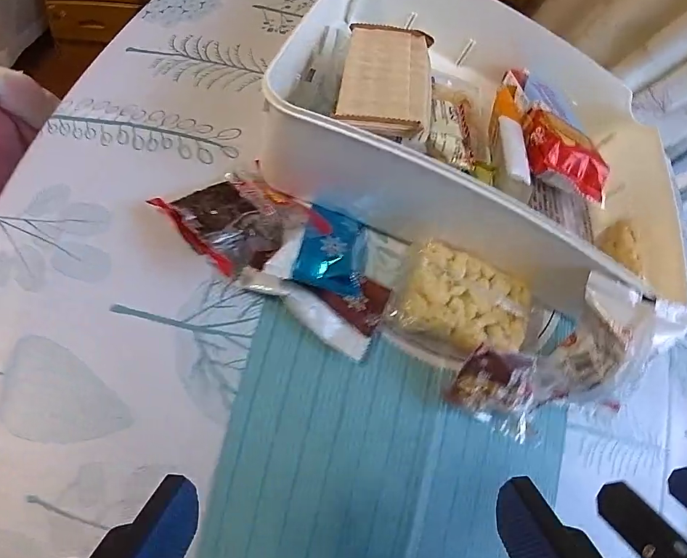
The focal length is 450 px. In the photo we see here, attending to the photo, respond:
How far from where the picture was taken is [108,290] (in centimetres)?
23.7

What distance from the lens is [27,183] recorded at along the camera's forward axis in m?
0.247

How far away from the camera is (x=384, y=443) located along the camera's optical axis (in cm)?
24.8

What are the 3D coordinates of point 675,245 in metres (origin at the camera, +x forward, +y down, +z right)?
(0.284, -0.040, 0.261)

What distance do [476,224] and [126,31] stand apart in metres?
0.335

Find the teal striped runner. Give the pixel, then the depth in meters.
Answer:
(382, 527), 0.228 meters

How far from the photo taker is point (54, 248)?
237mm

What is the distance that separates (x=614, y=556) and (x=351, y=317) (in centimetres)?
29.1

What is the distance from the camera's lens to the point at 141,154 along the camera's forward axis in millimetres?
277

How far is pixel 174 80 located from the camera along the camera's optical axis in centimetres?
31.0

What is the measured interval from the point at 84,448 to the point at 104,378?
0.134ft

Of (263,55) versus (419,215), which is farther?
(263,55)

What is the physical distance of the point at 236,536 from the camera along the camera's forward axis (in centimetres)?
20.5

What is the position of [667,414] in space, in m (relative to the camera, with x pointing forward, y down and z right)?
(0.330, 0.112, 0.310)

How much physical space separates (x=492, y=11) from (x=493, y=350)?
308mm

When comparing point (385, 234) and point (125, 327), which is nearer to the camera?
point (125, 327)

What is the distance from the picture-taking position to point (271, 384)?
24.3 cm

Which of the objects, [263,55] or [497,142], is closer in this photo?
[497,142]
